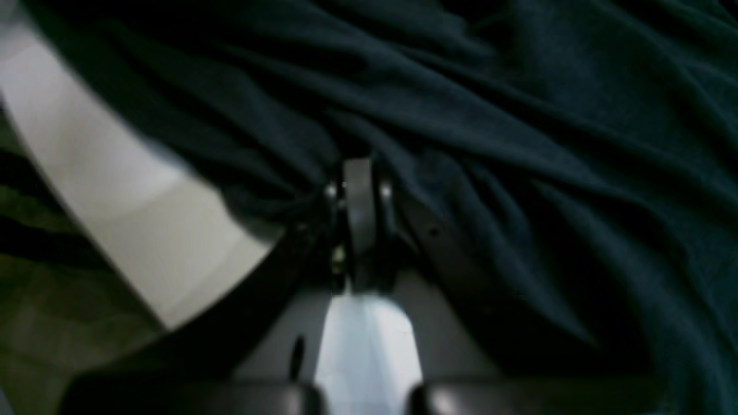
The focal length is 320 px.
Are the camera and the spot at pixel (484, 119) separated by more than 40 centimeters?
nope

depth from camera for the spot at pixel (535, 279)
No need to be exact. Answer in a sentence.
In camera coordinates, the spot at pixel (535, 279) has a depth of 14 centimeters.

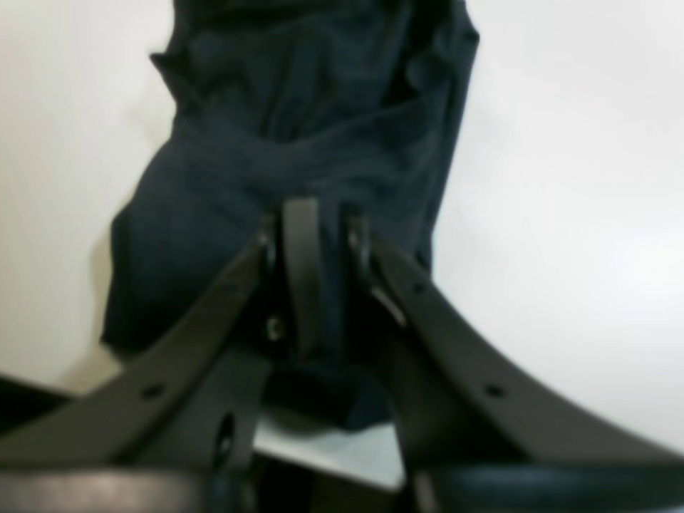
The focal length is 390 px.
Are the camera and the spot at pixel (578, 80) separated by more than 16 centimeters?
yep

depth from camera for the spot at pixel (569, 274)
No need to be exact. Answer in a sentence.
In camera coordinates, the spot at pixel (569, 274) has a depth of 19 centimeters.

